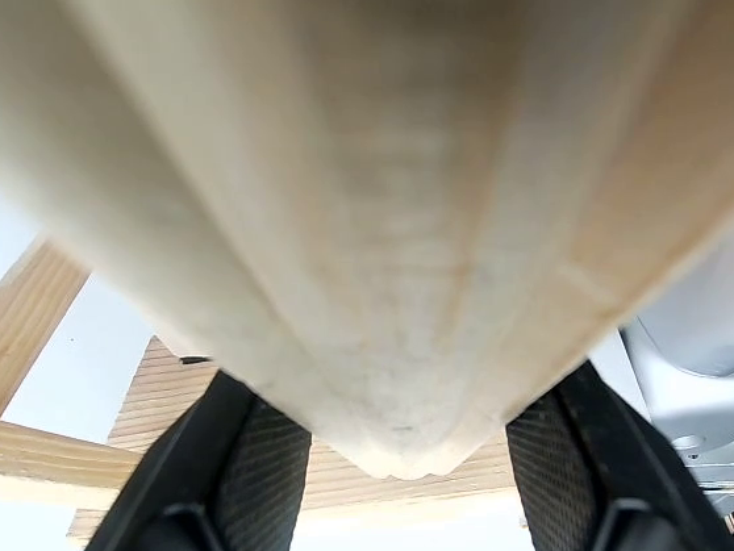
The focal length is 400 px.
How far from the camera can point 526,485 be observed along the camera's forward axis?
0.071 metres

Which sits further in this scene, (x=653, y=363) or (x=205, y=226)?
(x=653, y=363)

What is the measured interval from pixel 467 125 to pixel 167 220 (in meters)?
0.037

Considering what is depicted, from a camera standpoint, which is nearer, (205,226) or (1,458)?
(205,226)

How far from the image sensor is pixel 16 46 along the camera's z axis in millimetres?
49

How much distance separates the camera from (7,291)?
0.172m

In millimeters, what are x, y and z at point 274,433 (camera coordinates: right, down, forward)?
(-16, 27, 67)

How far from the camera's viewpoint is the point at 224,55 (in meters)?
0.042

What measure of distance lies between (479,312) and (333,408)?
0.031 meters

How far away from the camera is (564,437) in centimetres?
5.7

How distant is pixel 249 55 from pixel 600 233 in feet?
0.144

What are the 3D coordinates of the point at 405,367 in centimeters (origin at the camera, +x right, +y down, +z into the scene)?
(0.6, 1.4, 6.0)

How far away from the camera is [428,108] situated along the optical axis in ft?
0.134

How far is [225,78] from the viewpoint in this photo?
43mm

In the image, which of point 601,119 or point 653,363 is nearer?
point 601,119

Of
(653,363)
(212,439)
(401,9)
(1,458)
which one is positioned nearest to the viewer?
(401,9)

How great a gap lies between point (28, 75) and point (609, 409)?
0.088 m

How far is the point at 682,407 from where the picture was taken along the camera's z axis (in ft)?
0.762

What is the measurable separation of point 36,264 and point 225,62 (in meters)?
0.193

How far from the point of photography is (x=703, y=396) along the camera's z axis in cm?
22.7

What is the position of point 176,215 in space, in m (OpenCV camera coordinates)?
(-0.023, -0.007, 0.050)

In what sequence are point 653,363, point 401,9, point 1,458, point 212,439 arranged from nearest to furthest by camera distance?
point 401,9 → point 212,439 → point 1,458 → point 653,363
